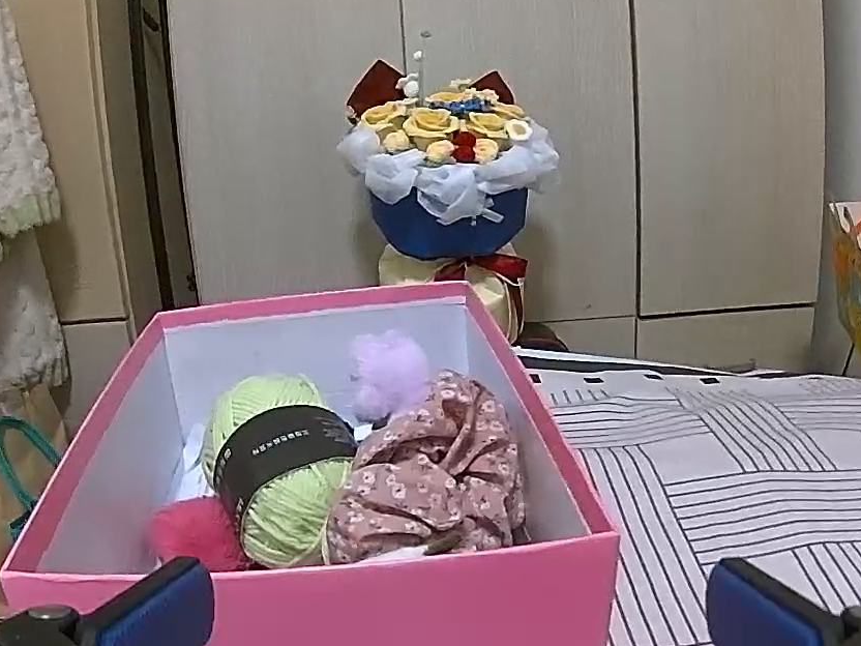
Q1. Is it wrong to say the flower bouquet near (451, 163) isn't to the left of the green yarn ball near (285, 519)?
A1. no

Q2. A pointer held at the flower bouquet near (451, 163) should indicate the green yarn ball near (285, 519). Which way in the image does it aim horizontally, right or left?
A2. left

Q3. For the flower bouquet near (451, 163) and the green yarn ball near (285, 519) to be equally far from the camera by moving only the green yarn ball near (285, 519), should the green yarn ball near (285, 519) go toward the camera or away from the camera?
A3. away from the camera

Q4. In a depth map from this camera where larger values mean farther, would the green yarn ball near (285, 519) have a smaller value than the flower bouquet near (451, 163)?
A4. yes

